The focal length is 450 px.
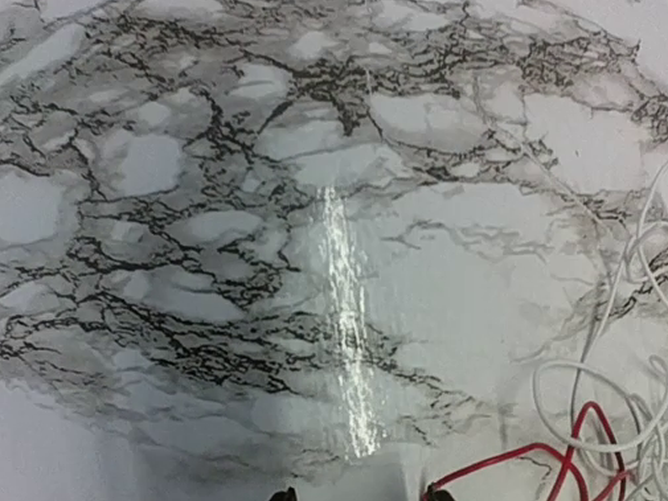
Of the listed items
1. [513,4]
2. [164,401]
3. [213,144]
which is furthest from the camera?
[513,4]

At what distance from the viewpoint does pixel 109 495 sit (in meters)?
0.10

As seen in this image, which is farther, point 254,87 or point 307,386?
point 254,87

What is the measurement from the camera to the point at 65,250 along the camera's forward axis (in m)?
0.12

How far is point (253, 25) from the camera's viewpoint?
0.14m

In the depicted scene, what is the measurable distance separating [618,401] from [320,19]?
0.17 meters

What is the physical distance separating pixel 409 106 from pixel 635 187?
9.5 cm

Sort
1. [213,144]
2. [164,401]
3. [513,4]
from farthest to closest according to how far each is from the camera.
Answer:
[513,4] → [213,144] → [164,401]

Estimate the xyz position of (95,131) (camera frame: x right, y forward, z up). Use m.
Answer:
(-0.077, 0.128, 0.039)

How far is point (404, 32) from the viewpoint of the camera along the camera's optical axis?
0.495ft

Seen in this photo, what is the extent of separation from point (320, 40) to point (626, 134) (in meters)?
0.13

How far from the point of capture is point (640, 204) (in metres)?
0.14

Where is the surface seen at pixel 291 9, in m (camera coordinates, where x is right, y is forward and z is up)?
(-0.016, 0.149, 0.089)

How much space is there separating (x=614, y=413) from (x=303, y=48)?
162 mm

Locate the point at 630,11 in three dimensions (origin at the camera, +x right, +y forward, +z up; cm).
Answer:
(15.5, 17.9, 13.2)

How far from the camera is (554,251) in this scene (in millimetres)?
133

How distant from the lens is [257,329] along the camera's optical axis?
11.7 centimetres

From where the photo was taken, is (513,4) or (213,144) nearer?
(213,144)

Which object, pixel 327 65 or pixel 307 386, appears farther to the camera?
pixel 327 65

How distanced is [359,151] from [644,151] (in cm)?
12.2

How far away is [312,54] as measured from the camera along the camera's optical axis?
0.471ft

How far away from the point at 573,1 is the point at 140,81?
19.3cm

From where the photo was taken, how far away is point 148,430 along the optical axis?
10.7 cm
